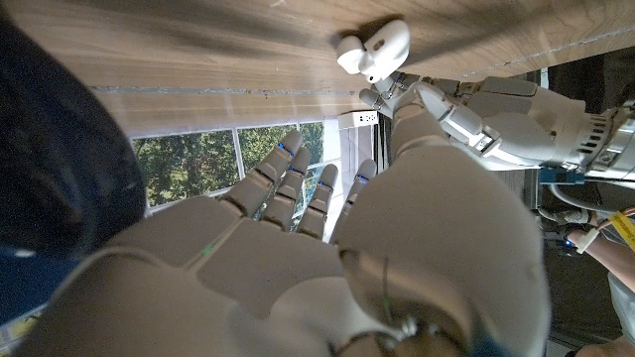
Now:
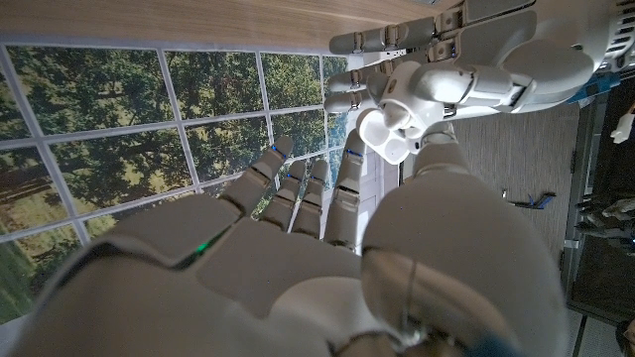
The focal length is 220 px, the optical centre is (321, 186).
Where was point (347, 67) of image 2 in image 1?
[323, 130]
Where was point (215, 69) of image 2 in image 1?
[189, 151]
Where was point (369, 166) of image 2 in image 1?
hidden
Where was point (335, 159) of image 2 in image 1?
hidden
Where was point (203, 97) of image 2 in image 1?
[175, 180]
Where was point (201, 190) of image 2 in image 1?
hidden
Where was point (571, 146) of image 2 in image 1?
[520, 184]
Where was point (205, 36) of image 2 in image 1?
[180, 124]
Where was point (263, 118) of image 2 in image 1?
hidden
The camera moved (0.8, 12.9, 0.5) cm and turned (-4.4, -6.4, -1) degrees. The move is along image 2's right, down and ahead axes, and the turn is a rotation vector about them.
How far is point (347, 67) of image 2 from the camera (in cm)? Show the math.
Same point in image 1: (323, 130)
Lens distortion: small, but non-square pixels can throw off triangulation
Depth ≈ 71.6 cm
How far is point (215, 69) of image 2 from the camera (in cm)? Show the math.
Same point in image 1: (189, 151)
Lens distortion: small, but non-square pixels can throw off triangulation
Depth ≈ 49.1 cm
